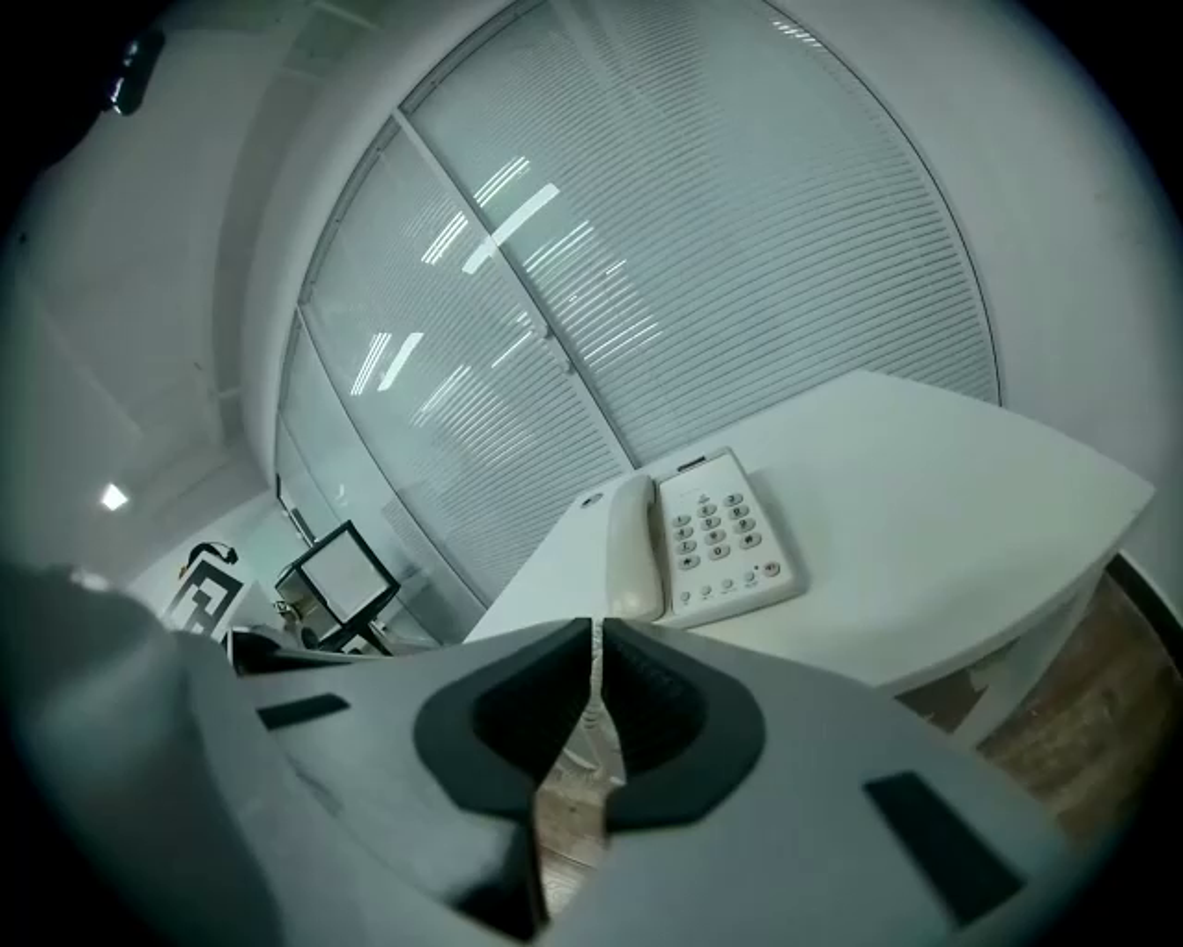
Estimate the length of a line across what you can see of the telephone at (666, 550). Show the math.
True size ≈ 15.6 cm
Endpoints: (606, 569), (769, 519)
Size in pixels = sqrt((769 - 606)^2 + (569 - 519)^2) = 170 px
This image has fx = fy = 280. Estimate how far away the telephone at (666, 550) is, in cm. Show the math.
Depth = focal length * true size / size in pixels = 280 * 15.6 / 170 = 25.7 cm
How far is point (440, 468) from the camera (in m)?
1.032
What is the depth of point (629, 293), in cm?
60.0
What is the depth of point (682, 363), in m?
0.635
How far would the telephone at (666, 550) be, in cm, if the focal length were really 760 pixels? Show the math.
Depth = focal length * true size / size in pixels = 760 * 15.6 / 170 = 69.7 cm
